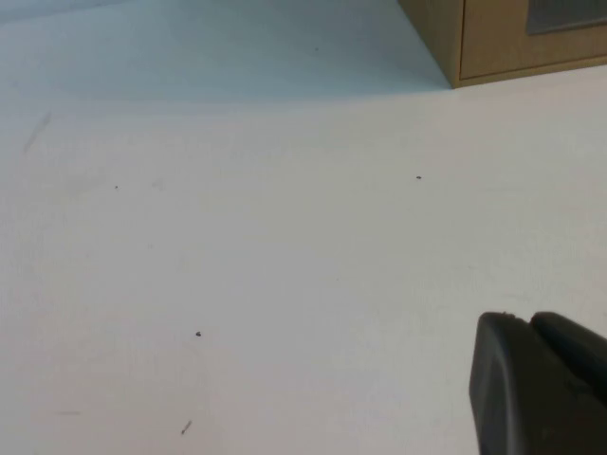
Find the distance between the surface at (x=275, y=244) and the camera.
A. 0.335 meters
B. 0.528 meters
A
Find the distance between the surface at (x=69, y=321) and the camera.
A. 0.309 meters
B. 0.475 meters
A
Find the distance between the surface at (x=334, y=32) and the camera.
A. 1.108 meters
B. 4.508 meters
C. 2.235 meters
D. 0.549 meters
D
